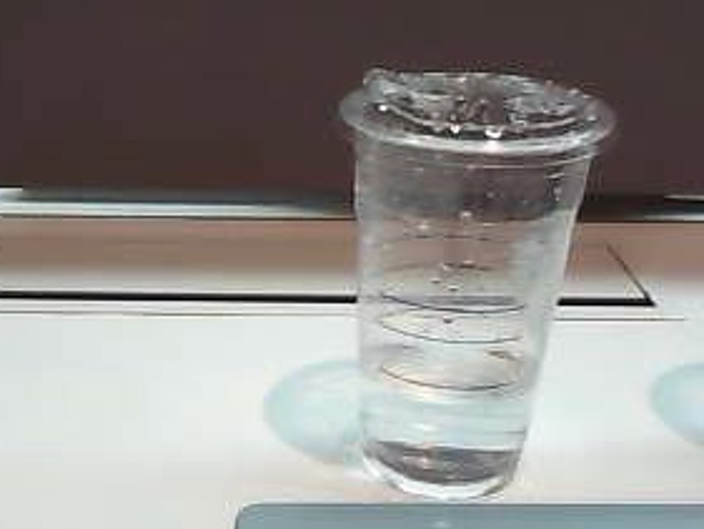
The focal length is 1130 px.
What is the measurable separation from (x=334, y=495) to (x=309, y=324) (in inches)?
6.38

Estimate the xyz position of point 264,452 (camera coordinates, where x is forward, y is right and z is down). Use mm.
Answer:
(470, -36, 79)

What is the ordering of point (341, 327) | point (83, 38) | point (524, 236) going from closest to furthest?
point (524, 236)
point (341, 327)
point (83, 38)

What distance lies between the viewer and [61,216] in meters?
0.732

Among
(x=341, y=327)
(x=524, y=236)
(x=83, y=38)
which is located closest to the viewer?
(x=524, y=236)

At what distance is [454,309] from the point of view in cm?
41.0

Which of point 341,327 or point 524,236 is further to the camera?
point 341,327

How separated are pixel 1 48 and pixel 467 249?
1.303 feet

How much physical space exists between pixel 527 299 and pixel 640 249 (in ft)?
1.071

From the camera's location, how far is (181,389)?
20.45 inches

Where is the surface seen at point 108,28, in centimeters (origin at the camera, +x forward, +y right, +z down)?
(68.1, -14.5, -14.0)

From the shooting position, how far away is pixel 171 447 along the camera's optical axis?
18.50 inches

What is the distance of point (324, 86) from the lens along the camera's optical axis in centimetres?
70.7

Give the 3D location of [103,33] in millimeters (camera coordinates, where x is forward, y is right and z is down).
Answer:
(683, -148, -137)

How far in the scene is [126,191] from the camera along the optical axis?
72.7 centimetres

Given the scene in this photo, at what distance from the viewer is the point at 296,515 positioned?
0.394 meters

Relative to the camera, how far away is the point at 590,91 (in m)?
0.722

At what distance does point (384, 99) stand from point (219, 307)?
0.219 metres

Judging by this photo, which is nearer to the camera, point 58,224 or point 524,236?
point 524,236

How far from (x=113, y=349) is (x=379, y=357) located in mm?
175

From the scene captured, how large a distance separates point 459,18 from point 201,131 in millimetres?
169

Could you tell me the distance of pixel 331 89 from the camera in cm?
70.7
